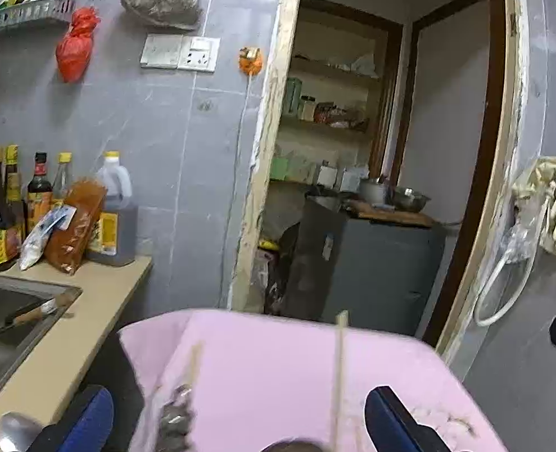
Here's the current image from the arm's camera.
Q: Point (262, 138): more than 100 cm from the lens or not? Format: JSON
A: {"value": false}
Q: Find an upright chopstick. Give the pixel, then the depth in cm. Format: JSON
A: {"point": [334, 410], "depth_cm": 41.1}
Q: Camera-to-doorway at (363, 185) range? (in cm) Format: JSON
A: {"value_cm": 160.7}
Q: Who's farther from the camera here, point (508, 370) or point (460, 198)? Format: JSON
A: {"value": "point (460, 198)"}
